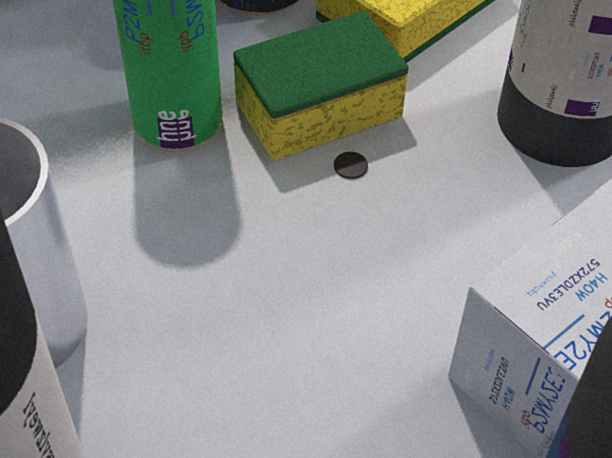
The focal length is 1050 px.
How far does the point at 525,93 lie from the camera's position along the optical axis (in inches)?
22.91

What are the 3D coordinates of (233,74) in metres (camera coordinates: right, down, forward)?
(-0.045, -0.096, 0.649)

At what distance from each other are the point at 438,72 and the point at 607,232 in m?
0.209

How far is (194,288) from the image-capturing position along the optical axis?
1.799 ft

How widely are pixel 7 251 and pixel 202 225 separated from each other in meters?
0.268

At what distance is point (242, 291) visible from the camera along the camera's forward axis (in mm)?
548

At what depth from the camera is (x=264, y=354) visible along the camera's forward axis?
1.719ft

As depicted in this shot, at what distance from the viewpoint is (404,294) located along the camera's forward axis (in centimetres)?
54.8

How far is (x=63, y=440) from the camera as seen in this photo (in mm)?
388

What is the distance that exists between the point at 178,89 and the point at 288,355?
157mm

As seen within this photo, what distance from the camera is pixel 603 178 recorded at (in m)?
0.600

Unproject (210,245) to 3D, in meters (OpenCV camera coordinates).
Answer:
(-0.052, 0.009, 0.566)

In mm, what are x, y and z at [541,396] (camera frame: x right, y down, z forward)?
(102, 73, 458)

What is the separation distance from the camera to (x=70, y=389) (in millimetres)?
510

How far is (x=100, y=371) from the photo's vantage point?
0.516m
